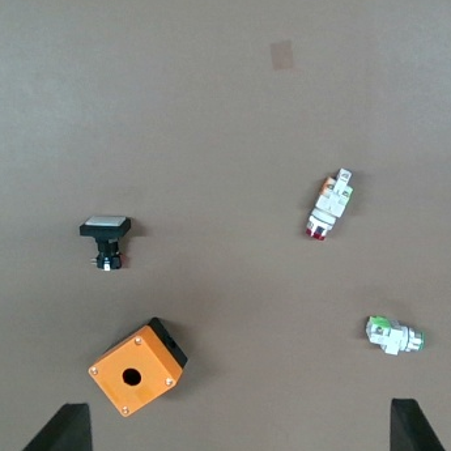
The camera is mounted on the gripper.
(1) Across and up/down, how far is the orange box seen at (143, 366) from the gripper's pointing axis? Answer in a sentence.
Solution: Move 139 mm left and 135 mm down.
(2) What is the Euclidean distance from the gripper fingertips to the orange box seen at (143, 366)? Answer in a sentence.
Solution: The fingertips are 435 mm from the orange box.
